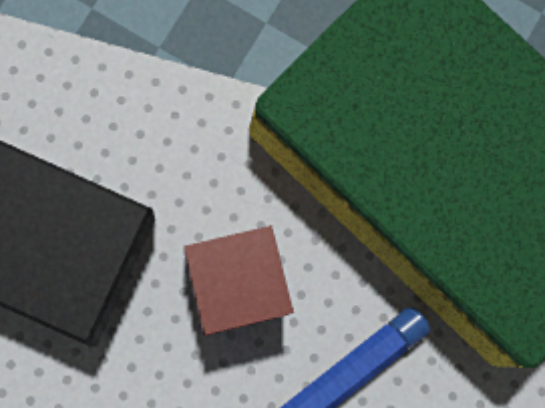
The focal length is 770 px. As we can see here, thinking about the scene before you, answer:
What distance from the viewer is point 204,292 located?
0.208 meters

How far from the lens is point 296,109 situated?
219 millimetres

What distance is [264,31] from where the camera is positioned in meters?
0.252

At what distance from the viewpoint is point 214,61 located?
0.248 metres
